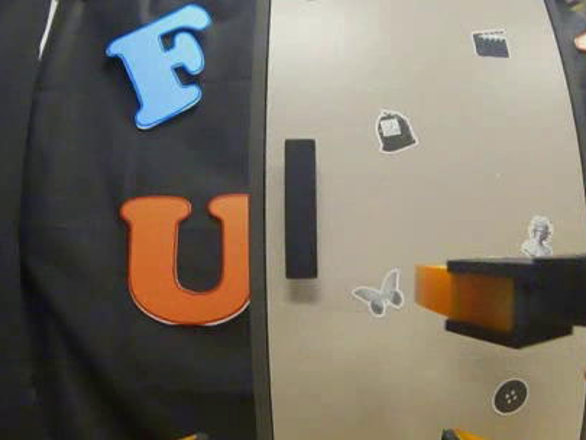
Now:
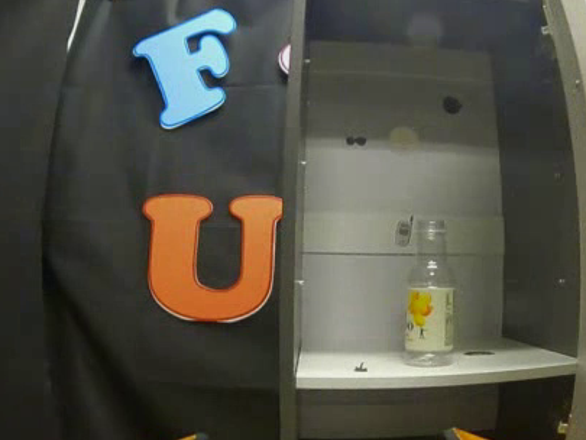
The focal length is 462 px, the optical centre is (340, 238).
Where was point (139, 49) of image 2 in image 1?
[113, 49]
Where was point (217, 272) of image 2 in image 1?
[198, 274]
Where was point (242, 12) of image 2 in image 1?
[216, 7]
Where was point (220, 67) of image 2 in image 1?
[195, 64]
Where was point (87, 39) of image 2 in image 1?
[60, 41]
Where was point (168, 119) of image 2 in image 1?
[143, 119]
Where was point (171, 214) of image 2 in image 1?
[149, 216]
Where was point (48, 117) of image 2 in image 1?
[23, 122]
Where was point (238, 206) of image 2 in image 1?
[217, 206]
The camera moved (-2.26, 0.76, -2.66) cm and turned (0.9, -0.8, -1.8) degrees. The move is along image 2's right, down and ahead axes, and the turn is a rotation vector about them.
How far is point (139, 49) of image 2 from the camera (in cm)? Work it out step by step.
Match in image 1: (113, 49)
Lens distortion: too large to triangulate
Depth by eye: about 90.0 cm
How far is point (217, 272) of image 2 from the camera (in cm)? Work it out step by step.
Match in image 1: (198, 274)
Lens distortion: too large to triangulate
Depth by eye: about 85.8 cm
